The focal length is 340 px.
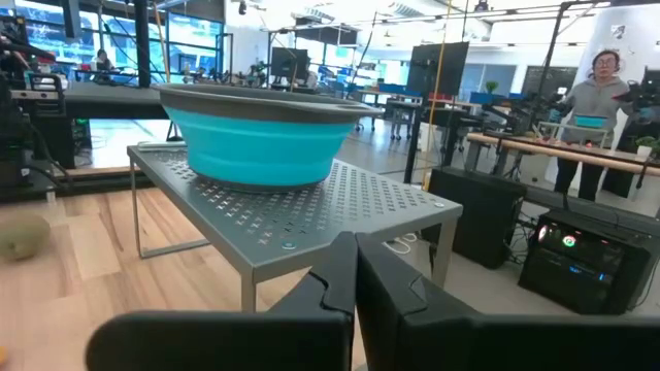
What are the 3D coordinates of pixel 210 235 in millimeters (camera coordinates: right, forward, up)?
(-79, 227, -32)

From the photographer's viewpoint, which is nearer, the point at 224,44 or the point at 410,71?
the point at 410,71

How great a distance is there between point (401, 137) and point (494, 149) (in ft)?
9.467

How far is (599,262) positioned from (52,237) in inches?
89.81

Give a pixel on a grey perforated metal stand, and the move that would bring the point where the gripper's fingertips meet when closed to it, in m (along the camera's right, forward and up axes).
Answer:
[340, 210], offset (0.001, 0.173, -0.001)

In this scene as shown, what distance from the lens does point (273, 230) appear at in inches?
9.20

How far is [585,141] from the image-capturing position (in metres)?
2.172

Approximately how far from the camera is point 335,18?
4363 millimetres

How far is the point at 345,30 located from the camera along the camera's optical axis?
14.611 ft

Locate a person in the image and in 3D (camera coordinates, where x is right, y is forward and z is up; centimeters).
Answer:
[603, 87], at (178.8, 213.8, 65.3)

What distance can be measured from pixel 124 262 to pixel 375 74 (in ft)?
15.244

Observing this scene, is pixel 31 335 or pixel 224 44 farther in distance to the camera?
pixel 224 44

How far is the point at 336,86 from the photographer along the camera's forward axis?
4699 mm

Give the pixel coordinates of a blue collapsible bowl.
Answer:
[259,135]

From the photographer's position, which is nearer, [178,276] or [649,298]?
[178,276]

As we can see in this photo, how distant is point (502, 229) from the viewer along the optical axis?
2.128m

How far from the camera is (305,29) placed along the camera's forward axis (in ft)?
14.278

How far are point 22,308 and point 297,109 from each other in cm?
35.4

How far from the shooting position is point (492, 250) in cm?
218.2

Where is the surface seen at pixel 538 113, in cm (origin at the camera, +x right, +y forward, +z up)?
(169.9, 266.2, 59.6)
